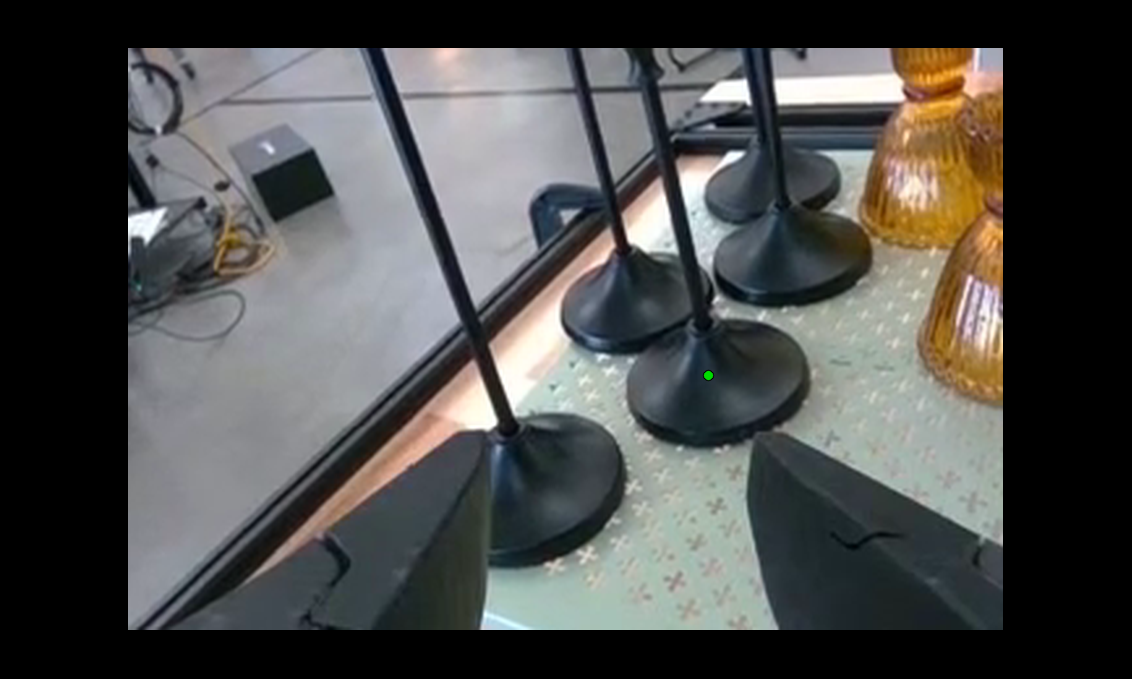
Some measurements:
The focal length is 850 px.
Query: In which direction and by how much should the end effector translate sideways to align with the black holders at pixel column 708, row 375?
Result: Right by 1.9 inches.
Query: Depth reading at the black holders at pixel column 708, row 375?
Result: 12.0 inches.
